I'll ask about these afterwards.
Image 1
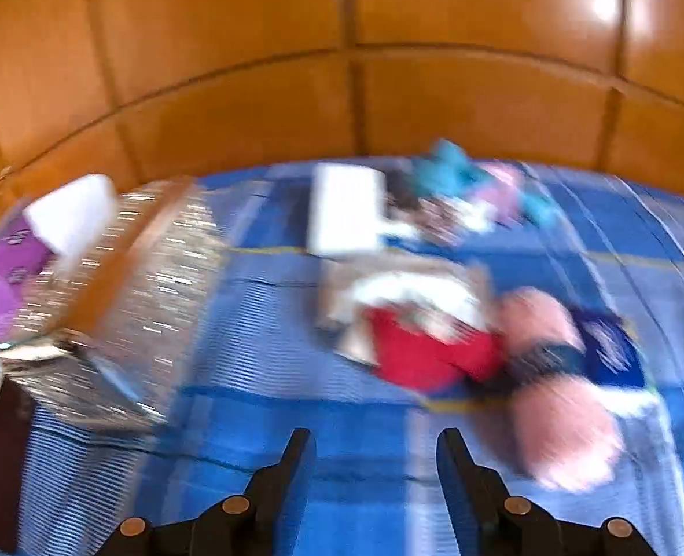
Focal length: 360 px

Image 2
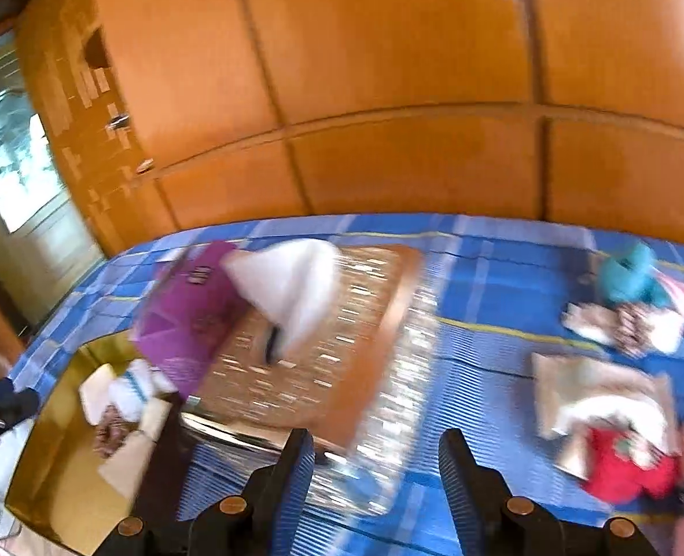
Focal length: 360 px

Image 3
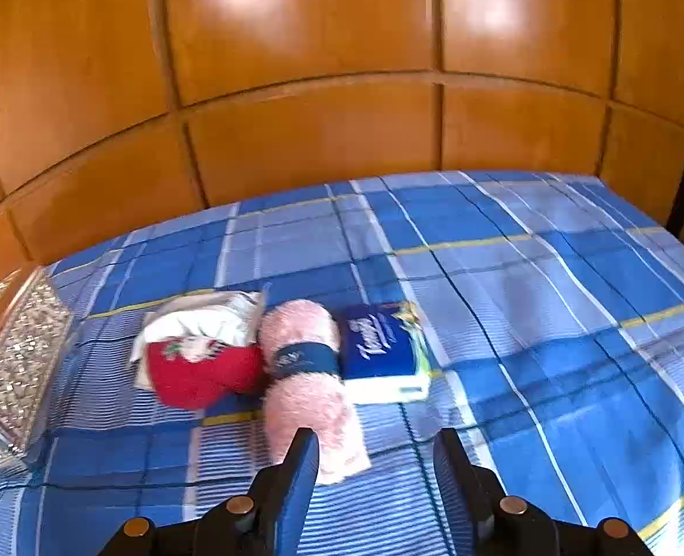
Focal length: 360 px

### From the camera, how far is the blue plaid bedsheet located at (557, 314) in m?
Approximately 0.261 m.

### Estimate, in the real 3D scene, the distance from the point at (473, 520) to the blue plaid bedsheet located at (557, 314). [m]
About 0.253 m.

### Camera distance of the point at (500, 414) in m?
About 0.190 m from the camera.

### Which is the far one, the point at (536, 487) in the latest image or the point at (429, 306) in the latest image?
The point at (429, 306) in the latest image is further.

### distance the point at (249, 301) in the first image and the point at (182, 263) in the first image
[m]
roughly 0.074 m

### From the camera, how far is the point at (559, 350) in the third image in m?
The camera is 0.228 m from the point at (559, 350) in the third image.

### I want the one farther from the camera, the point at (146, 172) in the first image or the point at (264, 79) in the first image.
The point at (146, 172) in the first image is further away.

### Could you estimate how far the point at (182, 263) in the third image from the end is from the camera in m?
0.218 m or so.

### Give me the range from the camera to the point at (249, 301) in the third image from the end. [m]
About 0.279 m.

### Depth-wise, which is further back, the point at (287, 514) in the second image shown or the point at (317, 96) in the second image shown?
My answer is the point at (317, 96) in the second image shown.

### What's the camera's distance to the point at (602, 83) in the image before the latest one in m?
Around 0.303 m.

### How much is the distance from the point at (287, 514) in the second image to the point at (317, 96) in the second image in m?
That's roughly 0.529 m.

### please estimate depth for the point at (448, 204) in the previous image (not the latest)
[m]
It's about 0.509 m away.

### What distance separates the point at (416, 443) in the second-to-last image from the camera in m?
Roughly 0.227 m from the viewpoint.

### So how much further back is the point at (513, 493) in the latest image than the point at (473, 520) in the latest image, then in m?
Around 0.087 m deeper.

